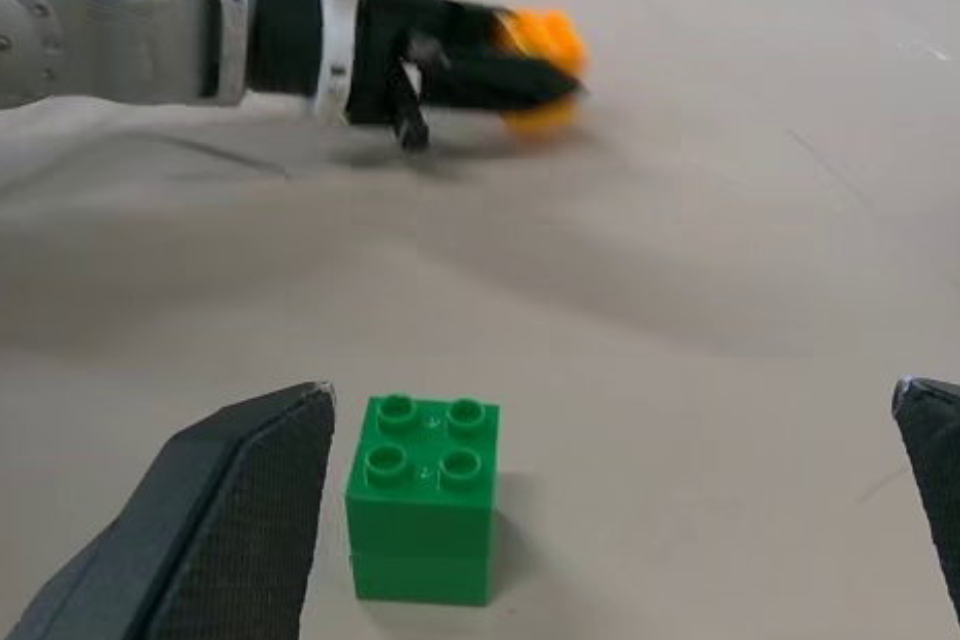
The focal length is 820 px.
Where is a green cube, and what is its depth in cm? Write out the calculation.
Position in the image: (428, 453)
Edge pixels: (416, 558), (425, 402)
Size in pixels = √((425 - 416)² + (558 - 402)²) = 156 px
Actual size ≈ 3.7 cm
Depth = focal length × actual size / size in pixels = 820 × 3.7 / 156 = 19.4 cm
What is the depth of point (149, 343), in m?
0.261
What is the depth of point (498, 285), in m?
0.297
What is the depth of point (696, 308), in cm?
29.5
